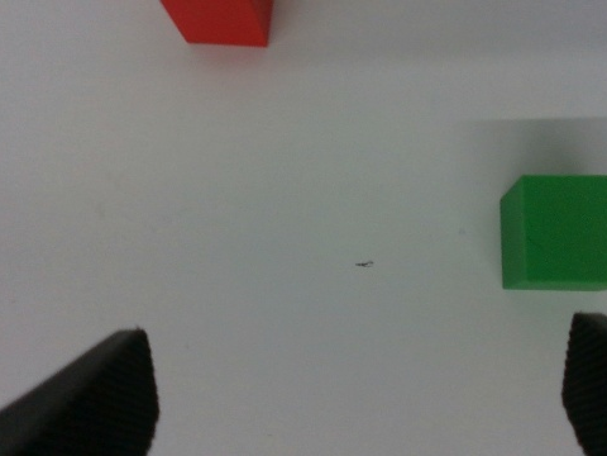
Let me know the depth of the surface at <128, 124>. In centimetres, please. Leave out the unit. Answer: 33.5
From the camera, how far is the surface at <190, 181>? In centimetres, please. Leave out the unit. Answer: 32.6
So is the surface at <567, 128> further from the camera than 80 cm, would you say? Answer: no
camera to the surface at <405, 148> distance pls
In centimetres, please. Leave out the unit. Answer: 31.4
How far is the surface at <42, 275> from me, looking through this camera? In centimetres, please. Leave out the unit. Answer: 32.9
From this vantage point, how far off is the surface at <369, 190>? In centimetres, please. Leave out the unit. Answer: 31.3
